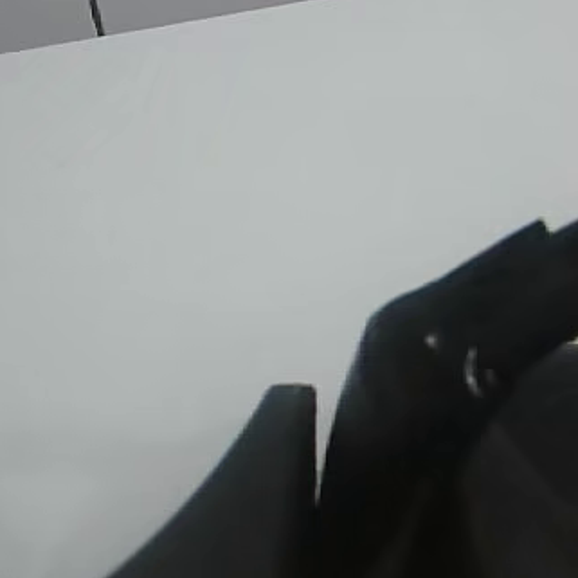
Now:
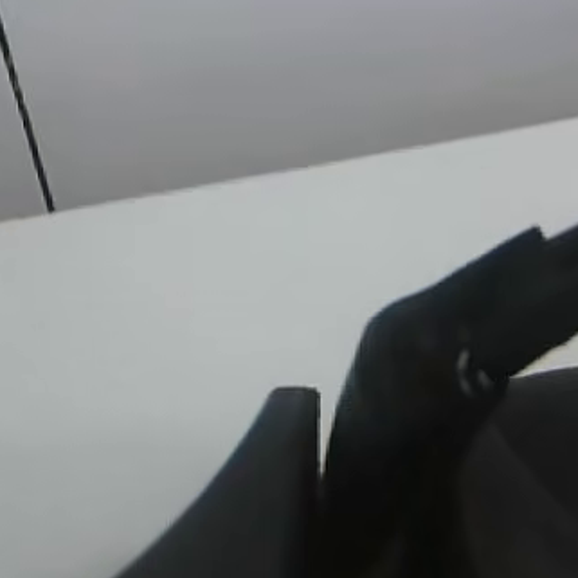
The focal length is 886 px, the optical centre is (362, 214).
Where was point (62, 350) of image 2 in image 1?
[105, 135]
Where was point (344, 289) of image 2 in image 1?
[393, 80]
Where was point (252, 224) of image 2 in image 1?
[292, 31]
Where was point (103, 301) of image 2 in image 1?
[144, 96]
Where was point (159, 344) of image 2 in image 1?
[205, 129]
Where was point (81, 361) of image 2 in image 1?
[126, 143]
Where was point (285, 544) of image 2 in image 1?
on the gripper
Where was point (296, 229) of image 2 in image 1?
[337, 34]
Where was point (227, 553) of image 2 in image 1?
on the gripper
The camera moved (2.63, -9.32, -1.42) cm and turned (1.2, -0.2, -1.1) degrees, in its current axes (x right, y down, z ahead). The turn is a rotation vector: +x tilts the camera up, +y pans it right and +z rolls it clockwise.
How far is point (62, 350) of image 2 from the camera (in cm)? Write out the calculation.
Match in image 1: (105, 135)
Lens distortion: small
With the camera's turn undone = (105, 135) rotated by (-1.2, 0.2, 1.1) degrees = (110, 149)
Shift in y = 149 - 350 = -201 px
Pixels from centre = 149 - 214 = -65 px
Depth = (focal length * move down - pixels from centre * move ahead) / shift = (886 * (-9.32) - (-65) * (-1.42)) / (-201) = (-8257.52 - 92.3) / (-201) = -8349.82 / (-201) = 41.5 cm
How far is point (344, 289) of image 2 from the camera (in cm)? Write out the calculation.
Match in image 1: (393, 80)
Lens distortion: small
With the camera's turn undone = (393, 80) rotated by (-1.2, 0.2, 1.1) degrees = (398, 100)
Shift in y = 100 - 289 = -189 px
Pixels from centre = 100 - 214 = -114 px
Depth = (focal length * move down - pixels from centre * move ahead) / shift = (886 * (-9.32) - (-114) * (-1.42)) / (-189) = (-8257.52 - 161.88) / (-189) = -8419.4 / (-189) = 44.5 cm
